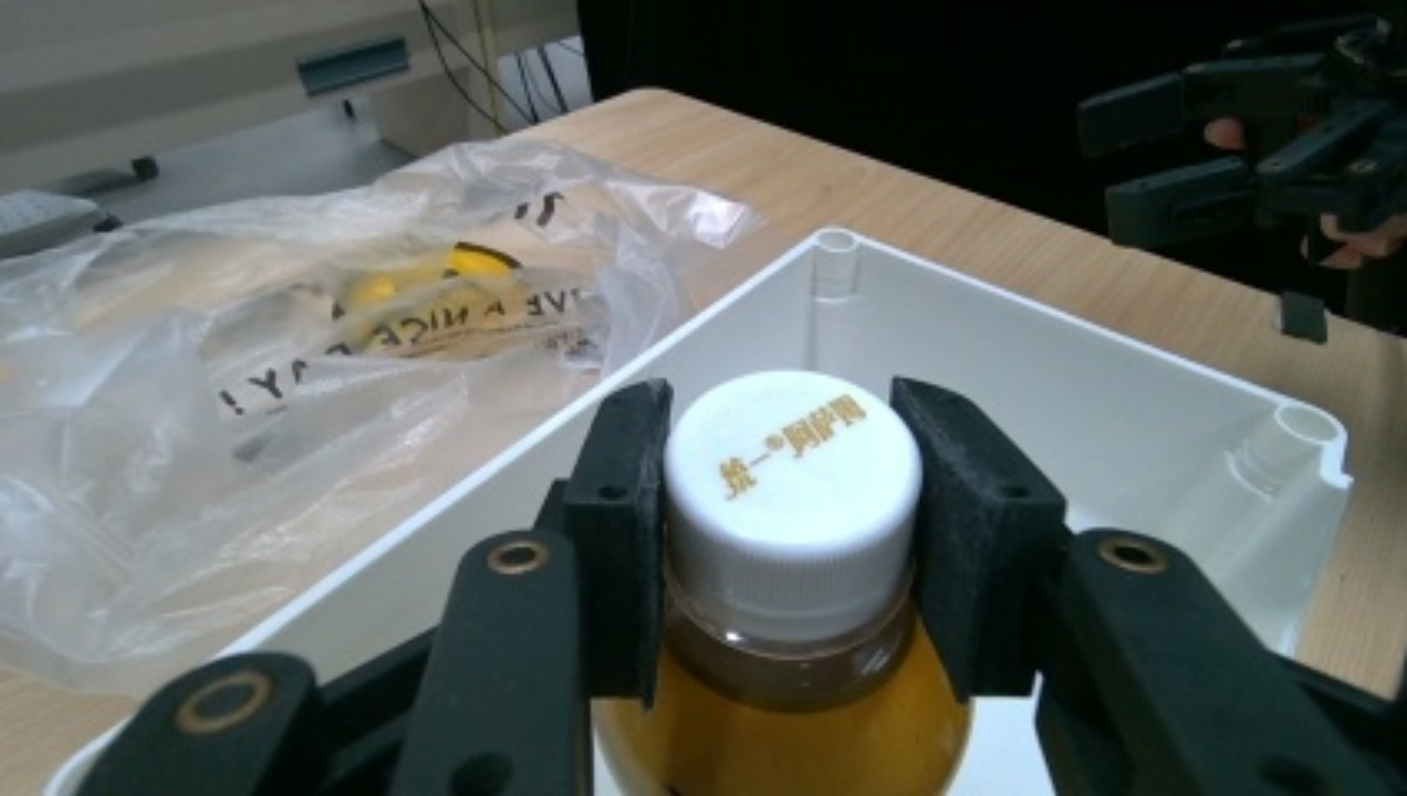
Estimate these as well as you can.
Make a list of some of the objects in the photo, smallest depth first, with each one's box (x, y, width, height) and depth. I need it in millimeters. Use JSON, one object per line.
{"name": "white plastic bin", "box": [229, 229, 1122, 564], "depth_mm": 237}
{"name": "clear plastic bag", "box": [0, 139, 760, 554], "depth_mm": 248}
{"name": "yellow round object", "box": [338, 242, 183, 70], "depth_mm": 356}

